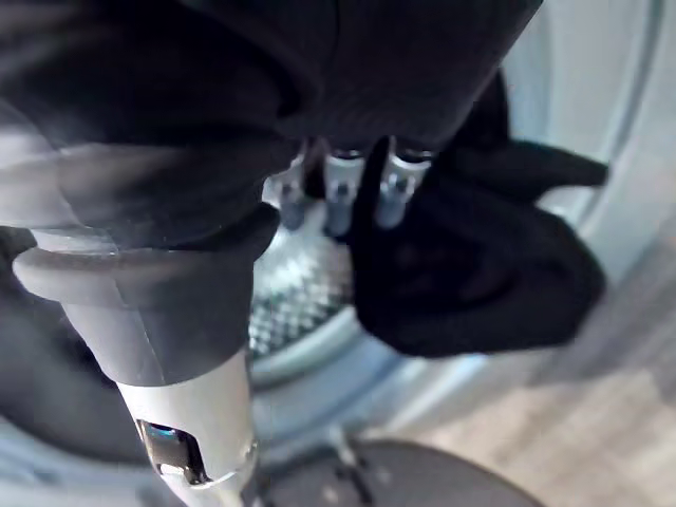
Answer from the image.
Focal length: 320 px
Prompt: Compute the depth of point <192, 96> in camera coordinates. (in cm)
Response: 4

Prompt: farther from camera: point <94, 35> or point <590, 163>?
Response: point <590, 163>

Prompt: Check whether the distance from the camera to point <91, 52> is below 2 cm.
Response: no

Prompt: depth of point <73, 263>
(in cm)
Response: 5

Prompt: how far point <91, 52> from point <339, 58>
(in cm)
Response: 4

